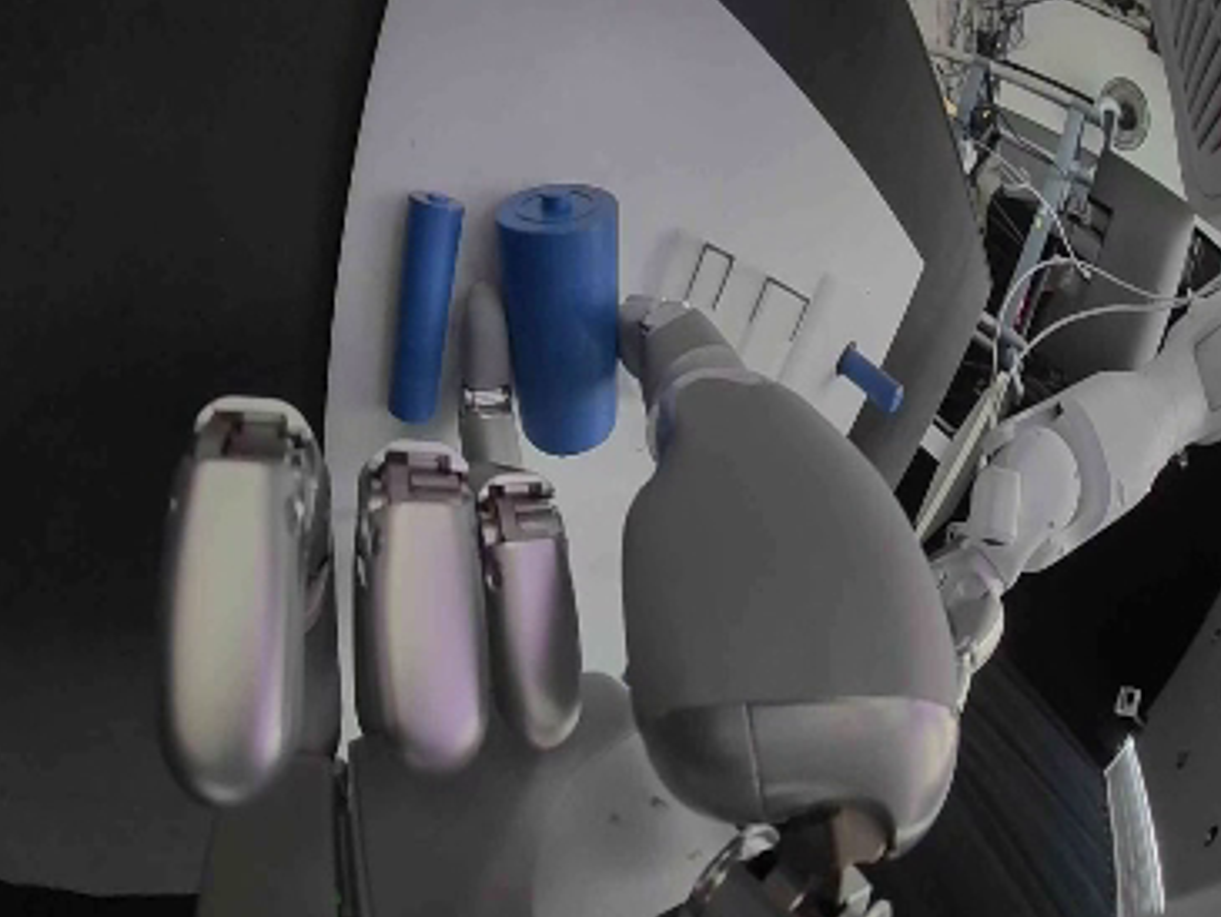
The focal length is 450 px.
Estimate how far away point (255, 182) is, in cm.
8.9
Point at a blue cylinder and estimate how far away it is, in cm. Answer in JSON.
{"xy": [556, 242], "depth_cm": 10.9}
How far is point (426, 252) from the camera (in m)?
0.104
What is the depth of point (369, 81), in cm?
9.1
